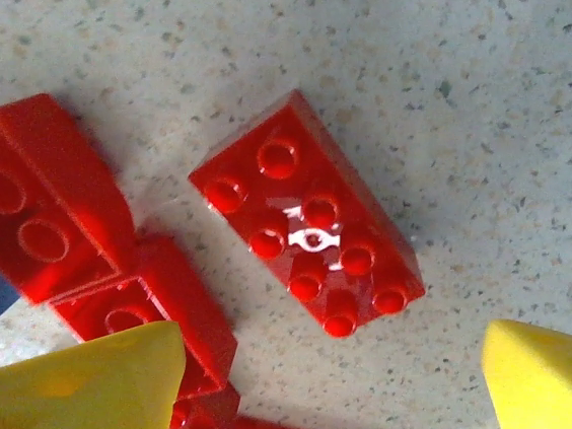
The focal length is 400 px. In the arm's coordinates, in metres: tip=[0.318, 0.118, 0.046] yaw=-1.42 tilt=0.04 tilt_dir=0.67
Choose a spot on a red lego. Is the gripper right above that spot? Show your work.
Red lego: at (66, 221)
Spot straight below the gripper: (332, 294)
Offset right in the picture ≈ -0.067 m
Offset up in the picture ≈ 0.022 m
Picture right, in the arm's axes = (cos(yaw), sin(yaw)) = (cos(-1.42), sin(-1.42)) = (0.150, -0.989)
Picture up, in the arm's axes = (-sin(yaw), cos(yaw)) = (0.989, 0.150)
Move = offset right × picture right + offset up × picture up = -0.067 × (0.150, -0.989) + 0.022 × (0.989, 0.150) = (0.012, 0.070) m
Target = tip + move = (0.318, 0.118) + (0.012, 0.070) = (0.330, 0.188) m
Length of the move = √(0.012² + 0.070²) = 0.071 m
Lined up (within 0.02 m)? 0.071 ≥ 0.02, so no
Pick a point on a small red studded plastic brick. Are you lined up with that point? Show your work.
Small red studded plastic brick: at (165, 290)
Spot straight below the gripper: (332, 294)
Offset right in the picture ≈ -0.047 m
Offset up in the picture ≈ 0.000 m
Picture right, in the arm's axes = (cos(yaw), sin(yaw)) = (cos(-1.42), sin(-1.42)) = (0.150, -0.989)
Picture up, in the arm's axes = (-sin(yaw), cos(yaw)) = (0.989, 0.150)
Move = offset right × picture right + offset up × picture up = -0.047 × (0.150, -0.989) + 0.000 × (0.989, 0.150) = (-0.007, 0.046) m
Target = tip + move = (0.318, 0.118) + (-0.007, 0.046) = (0.311, 0.164) m
Length of the move = √((-0.007)² + 0.046²) = 0.047 m
Lined up (within 0.02 m)? 0.047 ≥ 0.02, so no
